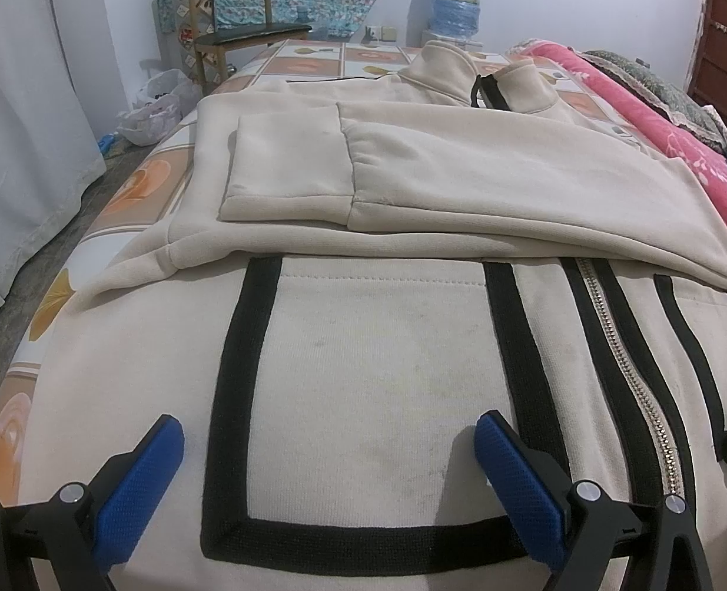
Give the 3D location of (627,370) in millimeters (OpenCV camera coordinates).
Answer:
(121, 31, 131)

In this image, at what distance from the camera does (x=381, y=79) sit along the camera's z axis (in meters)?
0.318

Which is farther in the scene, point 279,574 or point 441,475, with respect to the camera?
point 441,475

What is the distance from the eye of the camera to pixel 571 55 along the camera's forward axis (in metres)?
0.578

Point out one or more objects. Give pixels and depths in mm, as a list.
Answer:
- bed (131, 208): 190 mm
- cream jacket (385, 368): 128 mm

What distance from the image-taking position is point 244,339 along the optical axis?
13.1 cm

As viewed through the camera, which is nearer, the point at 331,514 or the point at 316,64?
the point at 331,514

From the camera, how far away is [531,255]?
0.172m

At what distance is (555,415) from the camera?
116mm

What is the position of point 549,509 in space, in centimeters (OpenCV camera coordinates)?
(4.4, 4.7, 6.4)

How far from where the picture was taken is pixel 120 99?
3.953ft

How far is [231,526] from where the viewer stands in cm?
8.7

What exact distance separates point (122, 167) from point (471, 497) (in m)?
1.585

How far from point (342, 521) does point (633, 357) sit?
147mm

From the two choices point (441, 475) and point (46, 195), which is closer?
point (441, 475)

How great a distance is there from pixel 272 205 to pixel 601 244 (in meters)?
0.176

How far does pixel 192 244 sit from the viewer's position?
15.2 centimetres

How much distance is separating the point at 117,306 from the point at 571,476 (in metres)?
0.195
